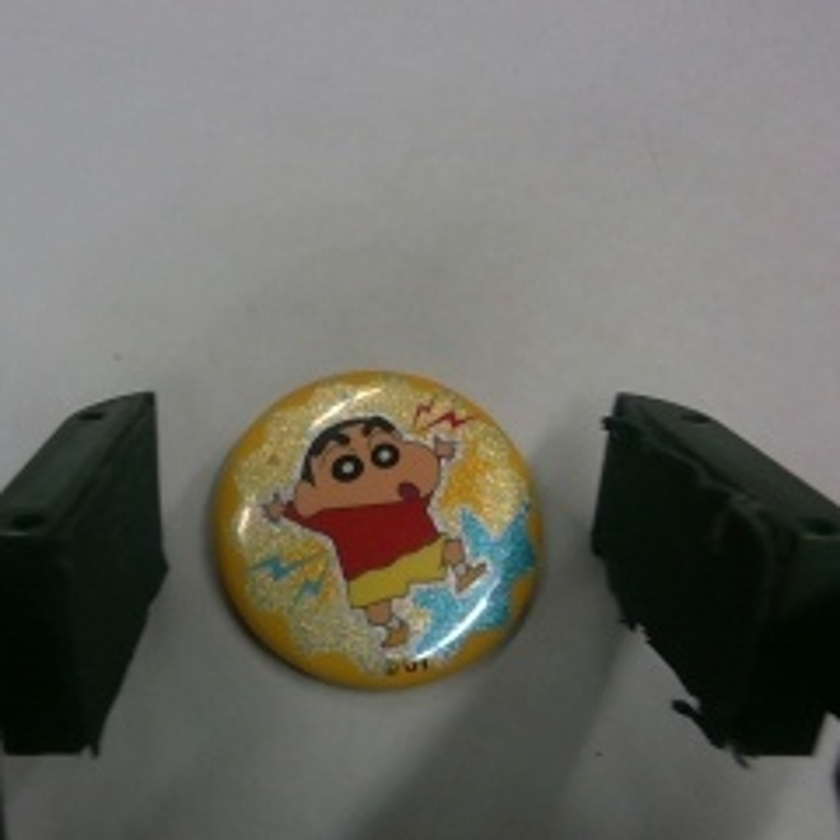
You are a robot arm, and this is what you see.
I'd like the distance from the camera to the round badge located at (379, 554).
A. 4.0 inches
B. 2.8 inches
A
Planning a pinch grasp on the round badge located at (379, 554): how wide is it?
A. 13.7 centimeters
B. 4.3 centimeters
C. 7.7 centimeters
B
